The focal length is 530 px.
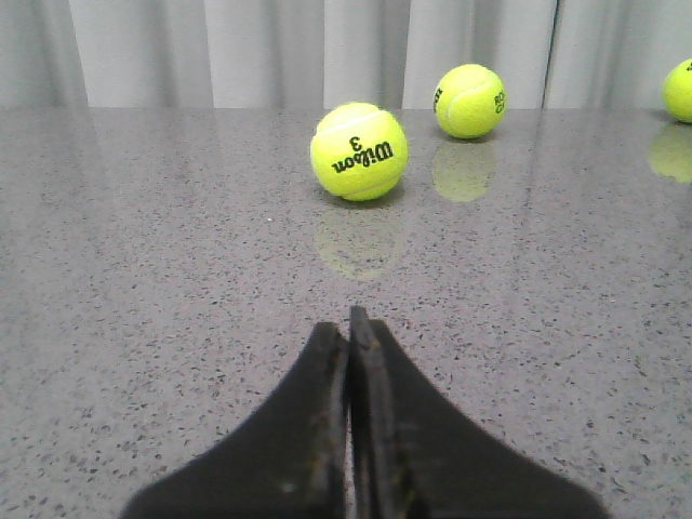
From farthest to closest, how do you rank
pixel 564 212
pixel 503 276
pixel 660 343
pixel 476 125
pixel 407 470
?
1. pixel 476 125
2. pixel 564 212
3. pixel 503 276
4. pixel 660 343
5. pixel 407 470

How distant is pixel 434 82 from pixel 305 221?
0.34m

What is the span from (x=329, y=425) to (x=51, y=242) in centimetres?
33.1

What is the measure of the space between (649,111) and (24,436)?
0.64 metres

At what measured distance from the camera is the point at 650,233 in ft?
1.09

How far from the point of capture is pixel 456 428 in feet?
0.25

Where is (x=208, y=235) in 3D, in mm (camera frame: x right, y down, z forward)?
(-92, 0, 352)

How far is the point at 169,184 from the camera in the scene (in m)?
0.44

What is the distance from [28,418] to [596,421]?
21.5 centimetres

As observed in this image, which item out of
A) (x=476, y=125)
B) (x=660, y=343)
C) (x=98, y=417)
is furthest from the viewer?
(x=476, y=125)

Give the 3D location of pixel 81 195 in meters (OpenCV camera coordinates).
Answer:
(-0.210, -0.032, 0.423)

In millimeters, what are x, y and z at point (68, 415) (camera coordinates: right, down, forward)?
(-108, 70, 208)

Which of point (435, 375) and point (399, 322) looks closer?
point (435, 375)

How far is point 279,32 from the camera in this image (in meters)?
0.62

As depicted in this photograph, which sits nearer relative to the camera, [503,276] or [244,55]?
[503,276]

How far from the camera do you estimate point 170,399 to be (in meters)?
0.21

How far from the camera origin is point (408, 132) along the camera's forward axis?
55.7 centimetres

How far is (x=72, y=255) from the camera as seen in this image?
12.94 inches

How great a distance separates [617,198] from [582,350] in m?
0.19

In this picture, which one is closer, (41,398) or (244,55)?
(41,398)

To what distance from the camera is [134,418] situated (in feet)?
0.67

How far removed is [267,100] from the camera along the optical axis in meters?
0.65

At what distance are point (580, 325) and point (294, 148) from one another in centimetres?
33.8
